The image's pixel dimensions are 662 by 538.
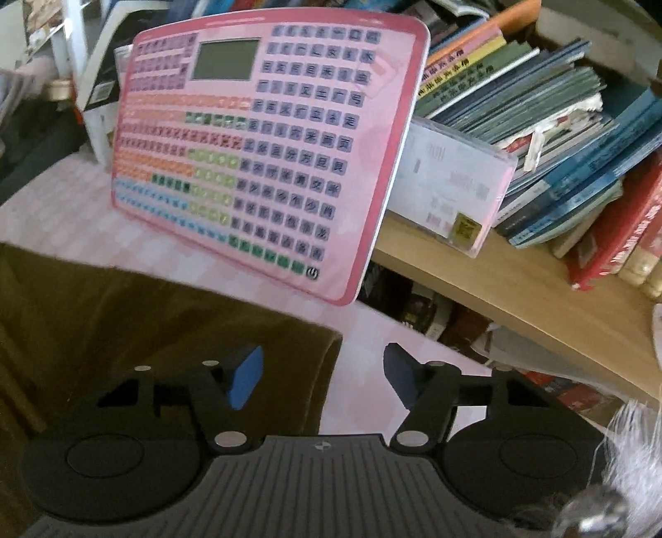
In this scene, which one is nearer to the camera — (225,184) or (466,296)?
(466,296)

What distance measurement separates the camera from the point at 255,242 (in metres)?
0.236

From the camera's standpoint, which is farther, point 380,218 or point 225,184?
point 225,184

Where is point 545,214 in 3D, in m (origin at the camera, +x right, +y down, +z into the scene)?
(0.178, -0.049, 0.193)

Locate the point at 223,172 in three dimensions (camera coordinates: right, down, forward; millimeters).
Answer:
(-77, -82, 228)

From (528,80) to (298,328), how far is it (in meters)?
0.234

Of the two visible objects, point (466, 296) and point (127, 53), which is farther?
point (127, 53)

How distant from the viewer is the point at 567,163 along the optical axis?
0.521 ft

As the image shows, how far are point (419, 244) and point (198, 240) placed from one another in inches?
7.35

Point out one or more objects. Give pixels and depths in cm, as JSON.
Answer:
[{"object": "shorts", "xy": [144, 326], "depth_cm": 20.2}]

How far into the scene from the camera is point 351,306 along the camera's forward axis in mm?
231

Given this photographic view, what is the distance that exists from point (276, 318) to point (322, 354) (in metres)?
0.044

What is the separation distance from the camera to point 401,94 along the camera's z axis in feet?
0.532

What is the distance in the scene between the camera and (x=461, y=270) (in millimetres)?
210

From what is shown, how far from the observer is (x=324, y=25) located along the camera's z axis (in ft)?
0.531

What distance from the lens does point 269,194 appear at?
21.9 cm

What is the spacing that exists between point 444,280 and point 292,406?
0.433 feet

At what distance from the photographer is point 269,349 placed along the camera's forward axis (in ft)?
0.614
